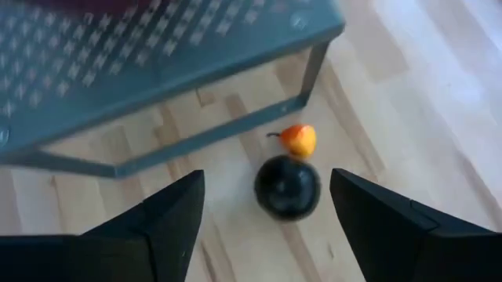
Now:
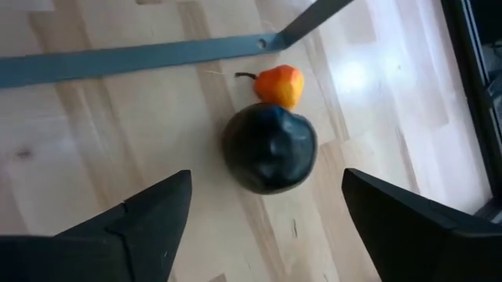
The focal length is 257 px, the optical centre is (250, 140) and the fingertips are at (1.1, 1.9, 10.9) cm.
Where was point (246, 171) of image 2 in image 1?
[267, 208]
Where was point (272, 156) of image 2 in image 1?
[282, 194]
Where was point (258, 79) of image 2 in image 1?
[281, 136]
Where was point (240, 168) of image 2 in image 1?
[263, 206]
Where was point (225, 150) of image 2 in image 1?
[257, 195]
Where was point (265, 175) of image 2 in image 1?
[279, 209]
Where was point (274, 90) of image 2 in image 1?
[289, 145]
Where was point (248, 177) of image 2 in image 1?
[272, 212]
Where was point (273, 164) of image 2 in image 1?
[285, 200]
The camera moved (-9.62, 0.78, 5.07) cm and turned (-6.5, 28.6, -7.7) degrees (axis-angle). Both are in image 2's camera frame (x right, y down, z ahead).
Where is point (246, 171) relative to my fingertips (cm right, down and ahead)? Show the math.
In image 1: (267, 208)
Lens distortion: small
Corrected for the turn = (267, 208) rotated by (6.5, -28.6, 7.7) degrees = (124, 175)
Shift in x = 124 − 246 = -122 px
Pixels from centre = 124 − 250 = -126 px
Depth = (focal length × move right − pixels from centre × move ahead) ÷ shift = (257 × (-9.62) − (-126) × 5.07) ÷ (-122) = (-2472.34 − (-638.82)) ÷ (-122) = -1833.52 ÷ (-122) = 15.0 cm
Right of the camera = (x − centre x) × depth ÷ focal length = (246 − 250) × 15.0 ÷ 257 = -0.2 cm
Down from the camera = (y − centre y) × depth ÷ focal length = (171 − 140) × 15.0 ÷ 257 = 1.8 cm
From the fingertips = (right, down, depth) − fingertips = (-0.2, 1.8, 15.0) − (1.1, 1.9, 10.9) = (-1.3, -0.1, 4.1) cm
Would closing now pinch that exact spot? no
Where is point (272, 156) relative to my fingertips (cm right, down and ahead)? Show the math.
In image 1: (282, 194)
Lens distortion: small
Corrected for the turn = (282, 194) rotated by (6.5, -28.6, 7.7) degrees = (143, 161)
Shift in x = 143 − 272 = -129 px
Pixels from centre = 143 − 250 = -107 px
Depth = (focal length × move right − pixels from centre × move ahead) ÷ shift = (257 × (-9.62) − (-107) × 5.07) ÷ (-129) = (-2472.34 − (-542.49)) ÷ (-129) = -1929.85 ÷ (-129) = 15.0 cm
Right of the camera = (x − centre x) × depth ÷ focal length = (272 − 250) × 15.0 ÷ 257 = 1.3 cm
Down from the camera = (y − centre y) × depth ÷ focal length = (156 − 140) × 15.0 ÷ 257 = 0.9 cm
From the fingertips = (right, down, depth) − fingertips = (1.3, 0.9, 15.0) − (1.1, 1.9, 10.9) = (0.2, -1.0, 4.1) cm
Would closing now pinch that exact spot? no
